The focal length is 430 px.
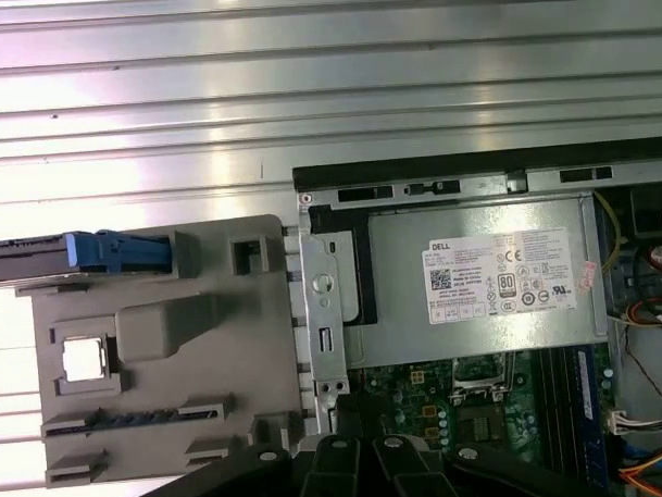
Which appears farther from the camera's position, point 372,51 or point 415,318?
point 372,51

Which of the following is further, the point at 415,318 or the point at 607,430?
the point at 607,430

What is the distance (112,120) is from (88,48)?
70mm

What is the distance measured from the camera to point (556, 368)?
1.165 feet

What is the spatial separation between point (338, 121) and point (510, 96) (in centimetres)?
15.9

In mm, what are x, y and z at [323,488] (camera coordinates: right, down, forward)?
(-2, 50, 89)

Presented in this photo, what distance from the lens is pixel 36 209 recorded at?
1.236ft

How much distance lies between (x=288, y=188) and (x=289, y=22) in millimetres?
153

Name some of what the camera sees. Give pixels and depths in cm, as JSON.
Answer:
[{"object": "disk", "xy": [117, 251], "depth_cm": 24.8}]

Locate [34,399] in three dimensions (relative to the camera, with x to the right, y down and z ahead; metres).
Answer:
(-0.257, 0.131, 0.369)

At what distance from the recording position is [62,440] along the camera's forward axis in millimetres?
359

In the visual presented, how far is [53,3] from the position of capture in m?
0.386

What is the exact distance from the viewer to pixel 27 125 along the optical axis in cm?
38.1

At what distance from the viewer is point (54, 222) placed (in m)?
0.376

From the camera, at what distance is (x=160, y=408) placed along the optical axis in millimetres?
363

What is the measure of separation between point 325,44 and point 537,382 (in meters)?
0.347

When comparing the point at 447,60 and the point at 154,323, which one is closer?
the point at 154,323

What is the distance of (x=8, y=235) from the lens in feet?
1.229
